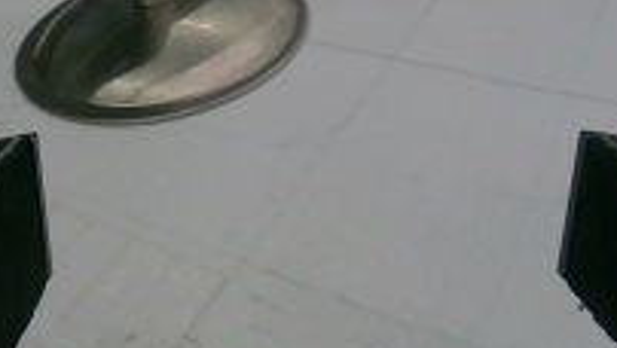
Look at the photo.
Query: Give me the range from the camera to the point at (453, 187).
(A) 23 centimetres (B) 39 centimetres (C) 67 centimetres
Result: A
Query: the camera and the point at (594, 71) less than 60 centimetres apart?
(A) Yes (B) No
Result: A
Query: is the point at (29, 29) more distant from the lens than the point at (111, 151)
(A) No (B) Yes
Result: B
Query: Give me the depth of the point at (371, 163).
(A) 42 centimetres (B) 14 centimetres (C) 24 centimetres
Result: C
Query: How far away from the viewer does the point at (38, 315) sit?
(A) 20 centimetres (B) 30 centimetres
Result: A
